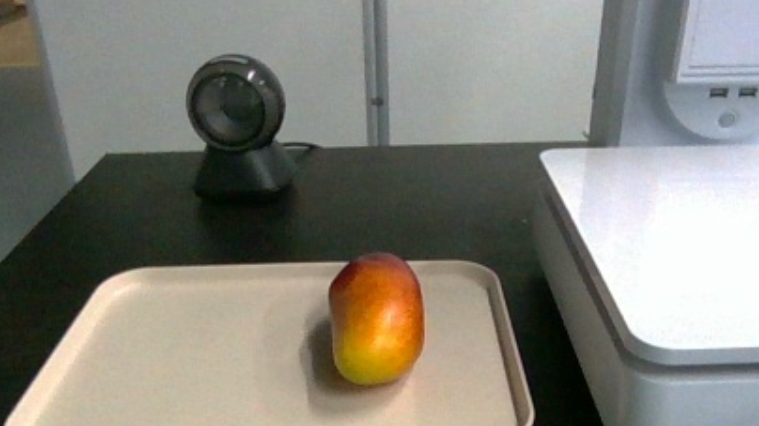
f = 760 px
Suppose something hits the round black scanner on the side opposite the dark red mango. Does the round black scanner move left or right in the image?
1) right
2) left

1)

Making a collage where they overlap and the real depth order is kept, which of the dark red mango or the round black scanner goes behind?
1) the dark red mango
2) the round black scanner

2)

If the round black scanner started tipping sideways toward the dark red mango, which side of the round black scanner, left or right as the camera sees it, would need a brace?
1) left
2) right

2)

